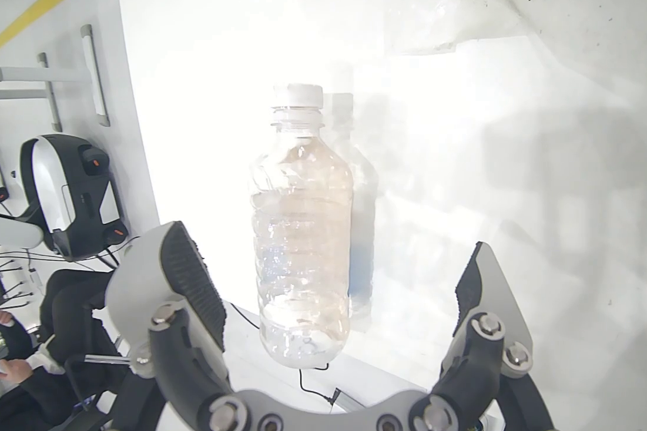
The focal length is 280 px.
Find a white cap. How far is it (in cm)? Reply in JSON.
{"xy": [303, 96], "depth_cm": 14.7}
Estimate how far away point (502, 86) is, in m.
0.135
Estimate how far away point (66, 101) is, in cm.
155.7
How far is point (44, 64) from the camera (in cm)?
156.8
